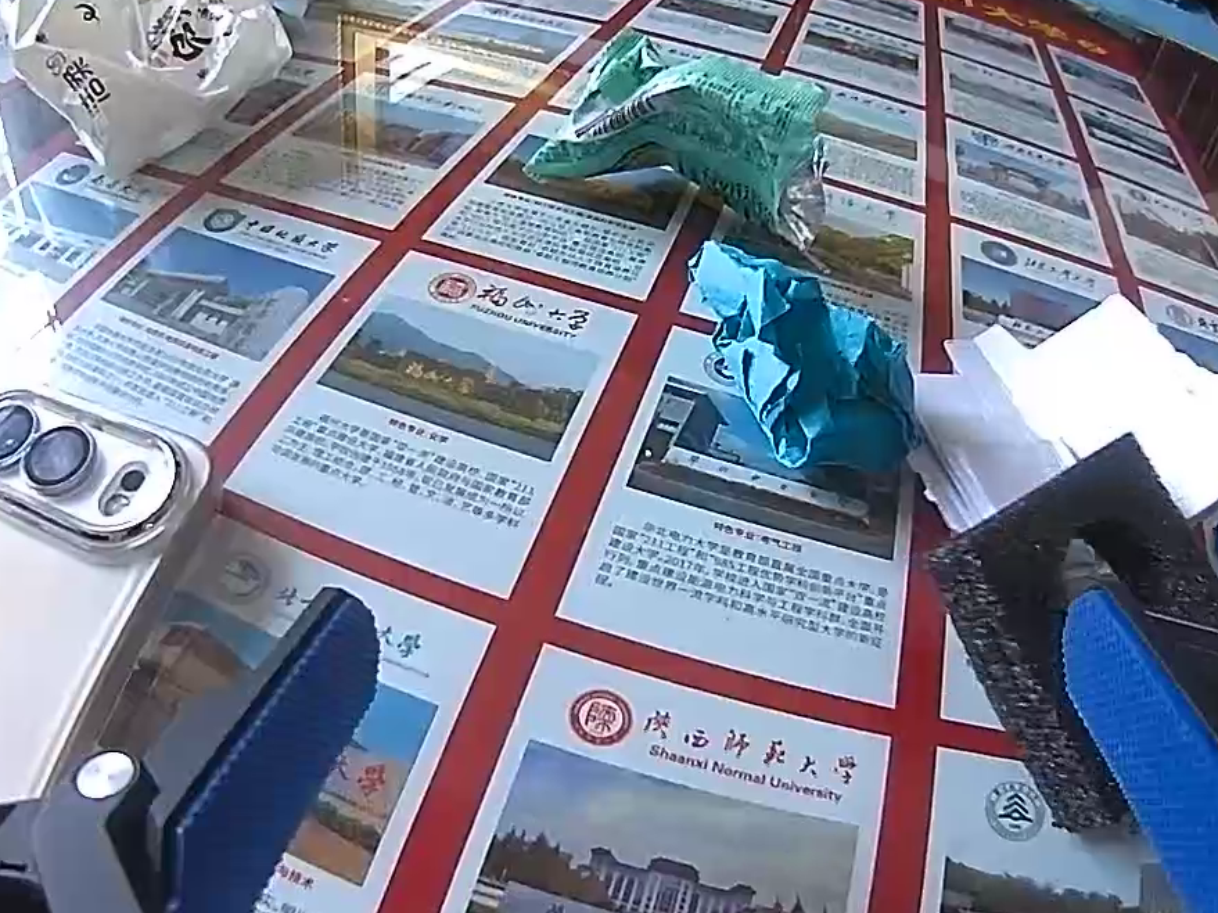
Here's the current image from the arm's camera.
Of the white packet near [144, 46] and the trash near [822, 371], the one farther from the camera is the white packet.
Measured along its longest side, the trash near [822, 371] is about 6 centimetres.
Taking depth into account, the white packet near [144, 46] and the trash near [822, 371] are 26 centimetres apart.
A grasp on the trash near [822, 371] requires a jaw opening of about 3 centimetres.
